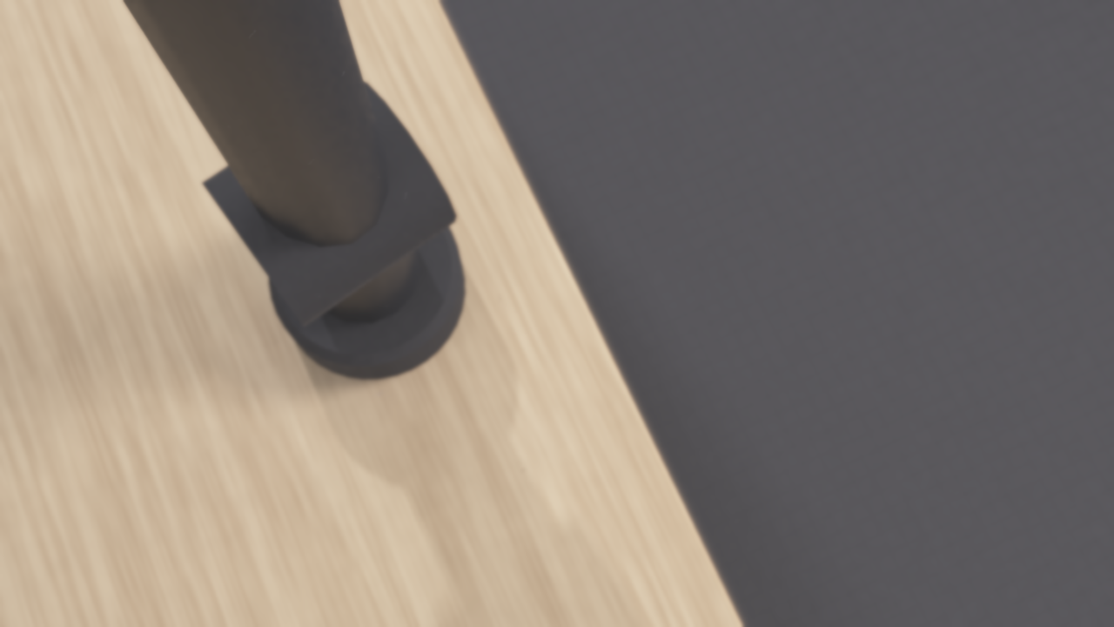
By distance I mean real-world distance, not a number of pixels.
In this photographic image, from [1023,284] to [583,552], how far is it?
3.466ft

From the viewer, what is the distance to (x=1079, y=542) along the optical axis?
1.404 m

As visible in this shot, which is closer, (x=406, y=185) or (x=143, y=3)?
(x=143, y=3)

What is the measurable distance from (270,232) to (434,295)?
0.402 ft

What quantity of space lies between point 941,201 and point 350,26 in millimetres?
1025

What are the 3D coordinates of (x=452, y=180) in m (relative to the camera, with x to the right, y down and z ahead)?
(-0.050, -0.063, 0.623)

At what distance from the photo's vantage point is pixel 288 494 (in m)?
0.582

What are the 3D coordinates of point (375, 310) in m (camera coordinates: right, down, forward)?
(-0.077, -0.001, 0.553)

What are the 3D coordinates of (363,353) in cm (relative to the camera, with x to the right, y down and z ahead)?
(-8.4, 1.7, 56.4)

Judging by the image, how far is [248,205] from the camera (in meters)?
0.462

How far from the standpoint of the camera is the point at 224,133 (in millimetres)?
368

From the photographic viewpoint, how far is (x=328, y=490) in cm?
58.3

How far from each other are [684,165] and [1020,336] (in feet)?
1.397

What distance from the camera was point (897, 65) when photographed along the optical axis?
1.560m

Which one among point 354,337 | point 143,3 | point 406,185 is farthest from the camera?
point 354,337

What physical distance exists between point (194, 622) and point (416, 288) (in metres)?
0.174

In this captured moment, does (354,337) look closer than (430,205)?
No

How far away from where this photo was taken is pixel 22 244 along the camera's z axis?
616 mm

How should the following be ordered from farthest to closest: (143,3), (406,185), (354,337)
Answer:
(354,337), (406,185), (143,3)

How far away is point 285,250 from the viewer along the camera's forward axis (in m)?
0.462

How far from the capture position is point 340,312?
551 millimetres

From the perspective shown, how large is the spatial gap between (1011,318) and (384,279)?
3.651 ft

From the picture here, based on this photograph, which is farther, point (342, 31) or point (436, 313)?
point (436, 313)
